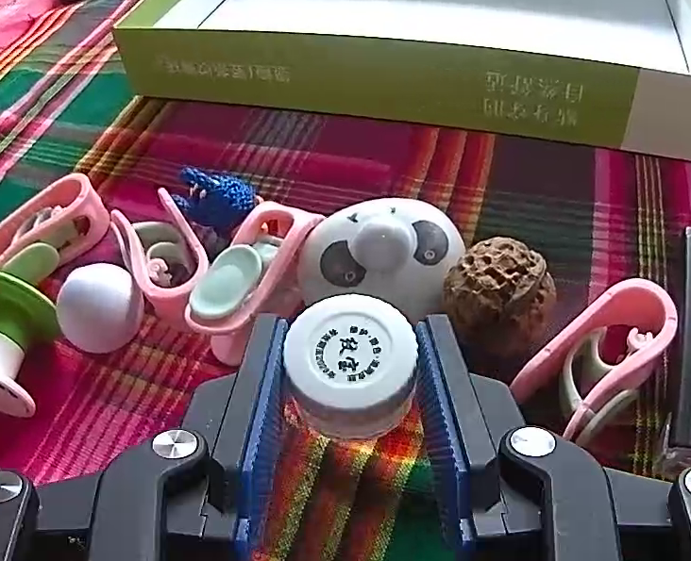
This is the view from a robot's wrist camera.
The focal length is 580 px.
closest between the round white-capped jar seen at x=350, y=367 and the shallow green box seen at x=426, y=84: the round white-capped jar
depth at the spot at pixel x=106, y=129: 23.1 centimeters
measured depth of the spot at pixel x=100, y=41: 28.5 centimeters
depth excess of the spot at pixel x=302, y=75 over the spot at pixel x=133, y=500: 13.2 centimeters
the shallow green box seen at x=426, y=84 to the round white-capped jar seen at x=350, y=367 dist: 11.6 centimeters
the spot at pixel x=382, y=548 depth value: 12.1 centimeters
